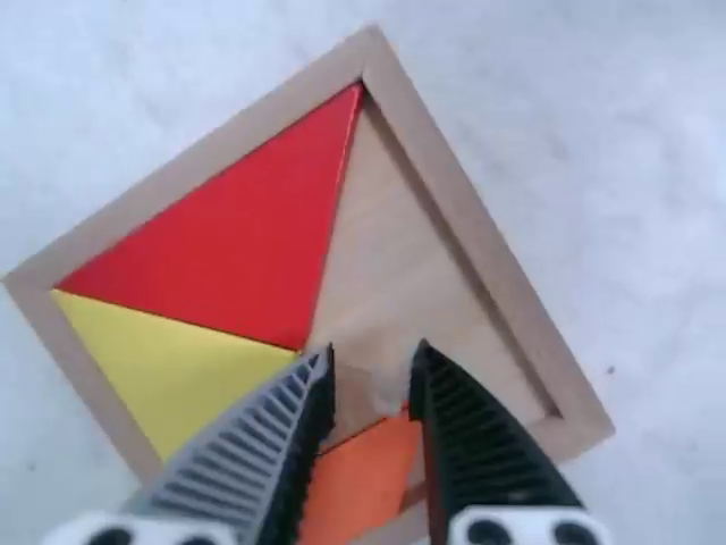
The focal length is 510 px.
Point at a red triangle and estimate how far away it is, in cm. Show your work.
Location: (230, 260)
Edge pixels: (206, 183), (307, 333)
Apparent size = sqrt((307 - 206)**2 + (333 - 183)**2) = 181 px
Actual size ~ 4.5 cm
Depth = focal length * actual size / apparent size = 510 * 4.5 / 181 = 12.7 cm
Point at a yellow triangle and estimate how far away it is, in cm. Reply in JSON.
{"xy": [175, 371], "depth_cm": 13.6}
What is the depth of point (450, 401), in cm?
10.6
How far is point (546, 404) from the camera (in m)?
0.137
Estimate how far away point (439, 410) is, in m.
0.104
